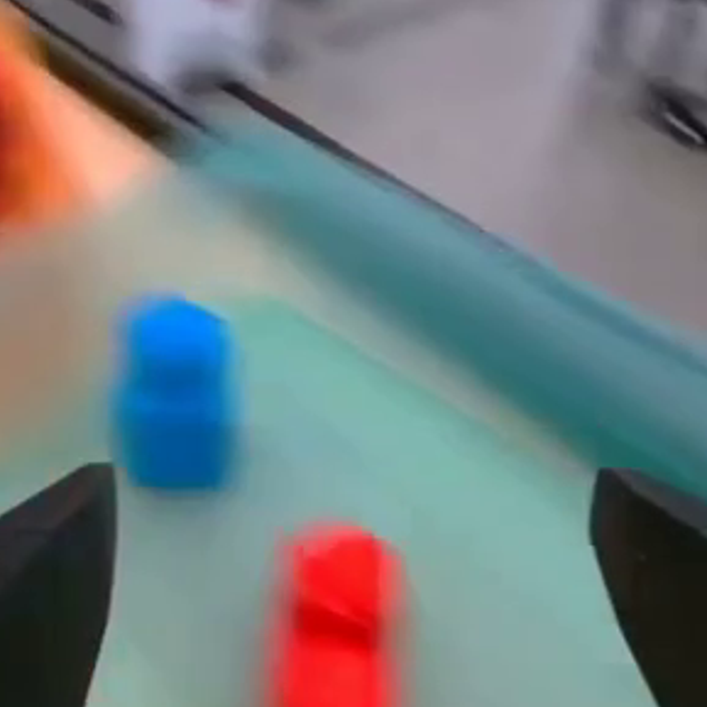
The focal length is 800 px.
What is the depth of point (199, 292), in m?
0.303
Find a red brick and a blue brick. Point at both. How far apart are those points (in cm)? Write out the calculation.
Red brick: pixel (333, 632), depth ≈ 18.8 cm
Blue brick: pixel (174, 397), depth ≈ 22.7 cm
Gap in the image plane ≈ 6.9 cm
Depth gap = 22.7 − 18.8 = 3.9 cm
Distance = √(gap in the image plane² + depth gap²) = √(6.9² + 3.9²) = 7.9 cm
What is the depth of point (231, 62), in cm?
211.2
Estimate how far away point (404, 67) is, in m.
2.357
